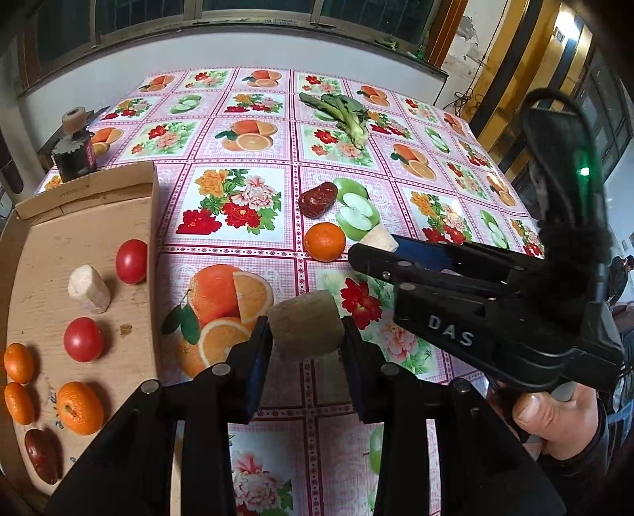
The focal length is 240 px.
More than 12 cm between the camera and the dark red date at x=317, y=199? (yes/no)

Yes

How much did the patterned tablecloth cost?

The photo doesn't show what the tablecloth cost, so I can't tell.

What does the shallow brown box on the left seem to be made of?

Cardboard

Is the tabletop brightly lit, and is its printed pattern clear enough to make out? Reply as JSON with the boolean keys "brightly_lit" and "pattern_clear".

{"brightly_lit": true, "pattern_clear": true}

